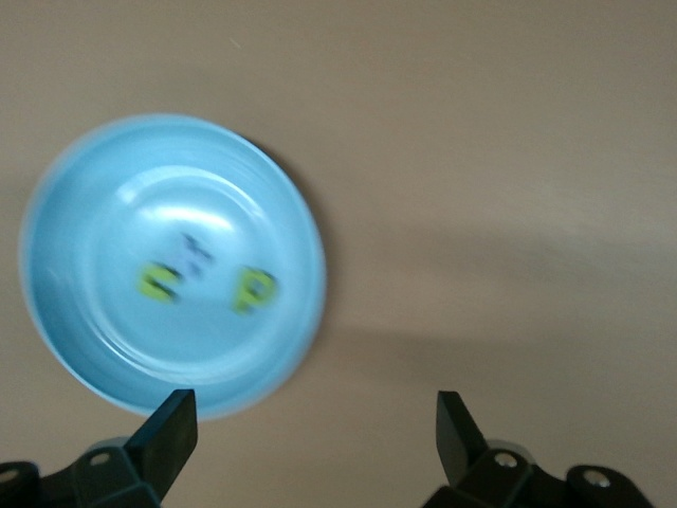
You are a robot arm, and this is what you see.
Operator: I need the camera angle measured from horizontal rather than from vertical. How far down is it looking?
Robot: 84 deg
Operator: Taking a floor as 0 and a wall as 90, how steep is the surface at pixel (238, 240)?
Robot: 2 deg
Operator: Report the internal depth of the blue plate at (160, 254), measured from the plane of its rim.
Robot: 21 millimetres
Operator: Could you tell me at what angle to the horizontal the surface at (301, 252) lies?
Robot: 38 deg
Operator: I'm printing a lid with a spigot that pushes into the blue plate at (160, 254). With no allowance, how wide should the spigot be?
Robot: 191 millimetres
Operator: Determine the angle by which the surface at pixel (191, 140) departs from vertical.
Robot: 53 deg
